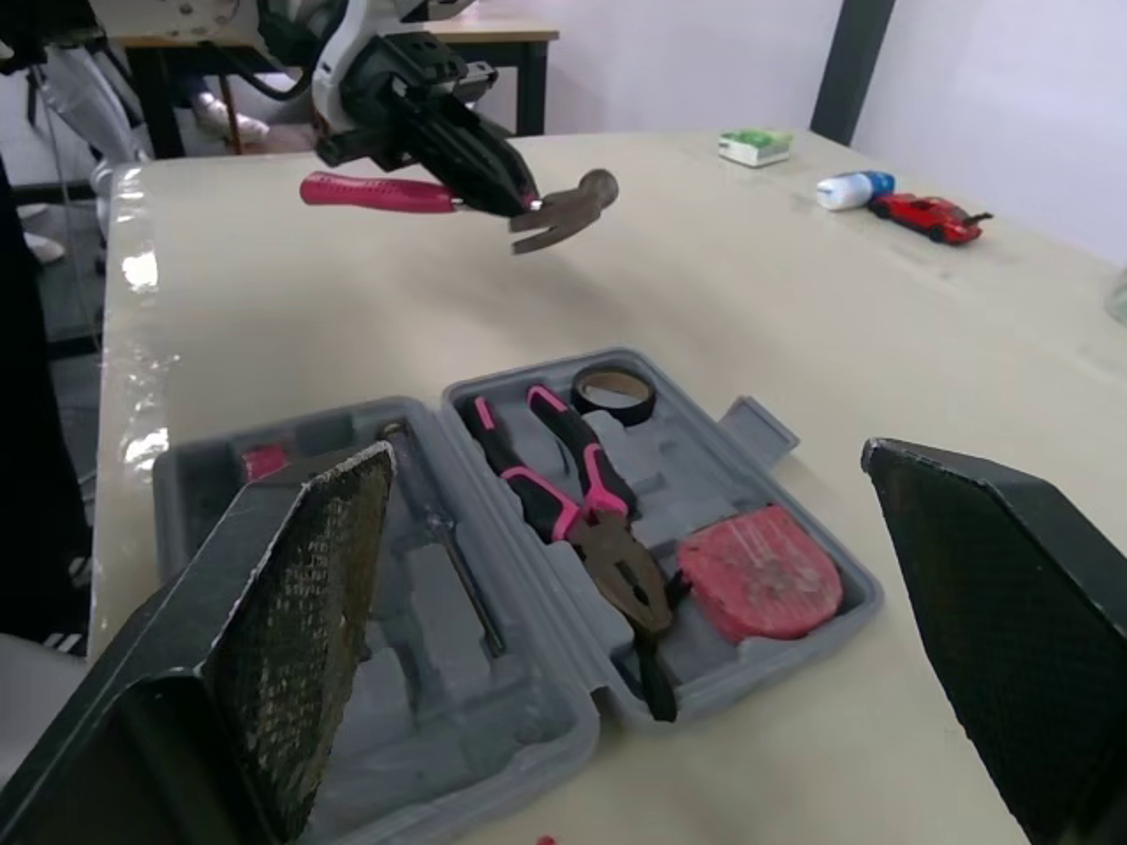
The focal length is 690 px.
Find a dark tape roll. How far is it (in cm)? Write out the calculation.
Pixel: (596, 379)
Edges: (572, 381), (654, 404)
Apparent size = √((654 - 572)² + (404 - 381)²) = 85 px
Physical size ≈ 4.5 cm
Distance = focal length · physical size / apparent size = 690 · 4.5 / 85 = 36.5 cm
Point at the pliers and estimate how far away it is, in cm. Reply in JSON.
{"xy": [624, 571], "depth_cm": 26.9}
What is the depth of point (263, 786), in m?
0.061
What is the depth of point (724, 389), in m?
0.395
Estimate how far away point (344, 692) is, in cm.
7.9
